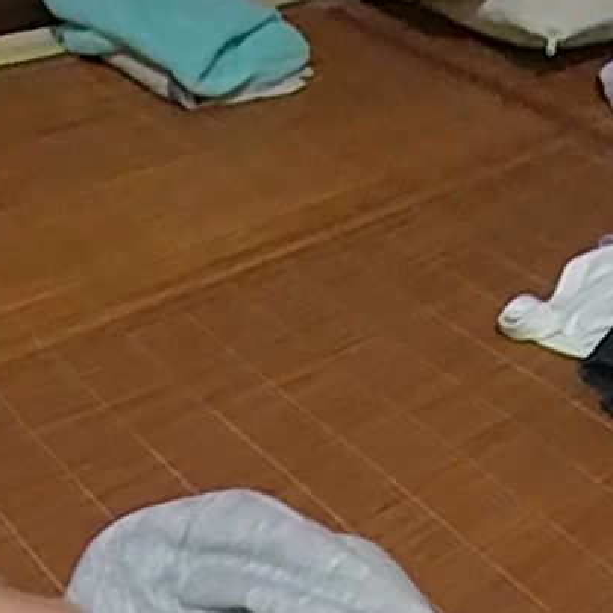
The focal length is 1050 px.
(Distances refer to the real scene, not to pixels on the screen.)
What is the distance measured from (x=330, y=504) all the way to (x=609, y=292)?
0.29m

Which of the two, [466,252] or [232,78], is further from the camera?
[232,78]

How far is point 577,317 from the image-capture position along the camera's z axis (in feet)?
2.48

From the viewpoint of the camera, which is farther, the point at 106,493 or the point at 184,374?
the point at 184,374

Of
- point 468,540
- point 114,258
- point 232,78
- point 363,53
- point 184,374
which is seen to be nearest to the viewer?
point 468,540

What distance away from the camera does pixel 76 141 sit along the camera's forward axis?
3.091ft

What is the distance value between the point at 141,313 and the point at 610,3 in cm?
69.1

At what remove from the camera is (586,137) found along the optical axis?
101.6 centimetres

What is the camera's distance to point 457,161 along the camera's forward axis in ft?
3.19

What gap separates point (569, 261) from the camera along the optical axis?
2.706ft

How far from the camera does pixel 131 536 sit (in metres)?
0.53

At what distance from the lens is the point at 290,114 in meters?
1.02

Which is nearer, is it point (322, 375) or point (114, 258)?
point (322, 375)

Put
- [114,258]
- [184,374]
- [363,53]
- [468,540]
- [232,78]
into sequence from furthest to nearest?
1. [363,53]
2. [232,78]
3. [114,258]
4. [184,374]
5. [468,540]

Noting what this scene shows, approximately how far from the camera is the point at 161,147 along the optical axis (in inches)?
37.47

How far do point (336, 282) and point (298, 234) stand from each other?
72 mm

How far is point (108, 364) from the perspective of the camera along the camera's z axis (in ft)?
2.29

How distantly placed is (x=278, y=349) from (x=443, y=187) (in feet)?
0.96

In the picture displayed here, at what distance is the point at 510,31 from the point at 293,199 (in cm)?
39.2

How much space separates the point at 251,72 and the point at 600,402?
509 millimetres

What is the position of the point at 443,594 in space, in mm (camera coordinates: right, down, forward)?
(74, 154, 560)

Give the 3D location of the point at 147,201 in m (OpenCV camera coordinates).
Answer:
(-0.133, -0.088, 0.884)

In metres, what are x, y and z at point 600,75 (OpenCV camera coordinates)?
(0.295, -0.232, 1.093)
